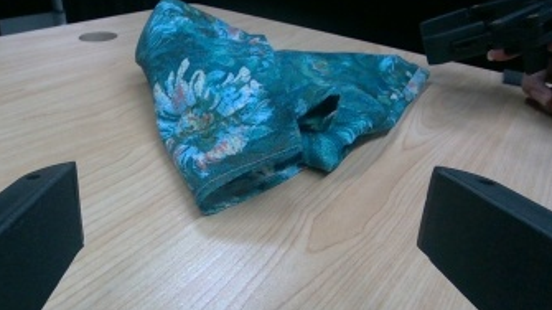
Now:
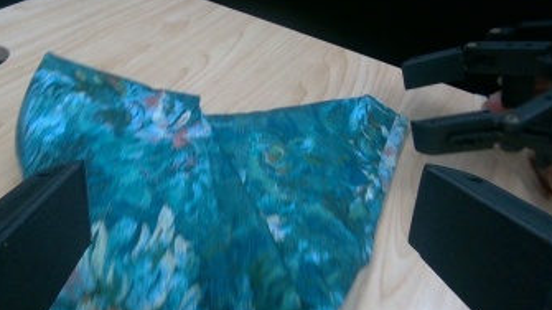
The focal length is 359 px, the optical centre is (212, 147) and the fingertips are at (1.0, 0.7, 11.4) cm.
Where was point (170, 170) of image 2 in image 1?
[247, 53]
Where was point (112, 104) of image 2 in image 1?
[206, 26]
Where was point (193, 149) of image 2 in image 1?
[263, 46]
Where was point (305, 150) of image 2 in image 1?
[343, 65]
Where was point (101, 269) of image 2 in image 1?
[200, 91]
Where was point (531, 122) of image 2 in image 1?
[512, 21]
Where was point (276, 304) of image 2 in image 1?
[322, 94]
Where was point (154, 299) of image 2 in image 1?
[236, 105]
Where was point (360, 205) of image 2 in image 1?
[386, 98]
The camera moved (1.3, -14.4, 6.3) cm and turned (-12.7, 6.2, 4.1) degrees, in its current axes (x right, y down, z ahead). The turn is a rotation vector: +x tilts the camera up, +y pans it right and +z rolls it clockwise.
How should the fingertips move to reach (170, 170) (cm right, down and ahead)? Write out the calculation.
Match in image 1: (247, 53)
Lens distortion: small
Corrected for the turn = (247, 53) rotated by (12.7, -6.2, -4.1) degrees = (199, -39)
Disparity in y = -39 − 170 = -209 px
Pixels from centre = -39 − 147 = -186 px
Depth = (focal length × move down − pixels from centre × move ahead) / disparity = (359 × (-14.4) − (-186) × 6.3) / (-209) = (-5169.6 − (-1171.8)) / (-209) = -3997.8 / (-209) = 19.1 cm
Right of the camera = (x − centre x) × depth / focal length = (170 − 212) × 19.1 / 359 = -2.2 cm
Down from the camera = (y − centre y) × depth / focal length = (170 − 147) × 19.1 / 359 = 1.2 cm
From the fingertips = (right, down, depth) − fingertips = (-2.2, 1.2, 19.1) − (1.0, 0.7, 11.4) = (-3.2, 0.5, 7.7) cm
If I closed now, would that point be between the fingertips? no
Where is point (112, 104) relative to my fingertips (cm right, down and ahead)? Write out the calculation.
Match in image 1: (206, 26)
Lens distortion: small
Corrected for the turn = (206, 26) rotated by (12.7, -6.2, -4.1) degrees = (151, -71)
Disparity in y = -71 − 104 = -175 px
Pixels from centre = -71 − 147 = -218 px
Depth = (focal length × move down − pixels from centre × move ahead) / disparity = (359 × (-14.4) − (-218) × 6.3) / (-175) = (-5169.6 − (-1373.4)) / (-175) = -3796.2 / (-175) = 21.7 cm
Right of the camera = (x − centre x) × depth / focal length = (112 − 212) × 21.7 / 359 = -6.0 cm
Down from the camera = (y − centre y) × depth / focal length = (104 − 147) × 21.7 / 359 = -2.6 cm
From the fingertips = (right, down, depth) − fingertips = (-6.0, -2.6, 21.7) − (1.0, 0.7, 11.4) = (-7.0, -3.3, 10.3) cm
If I closed now, would that point be between the fingertips? no
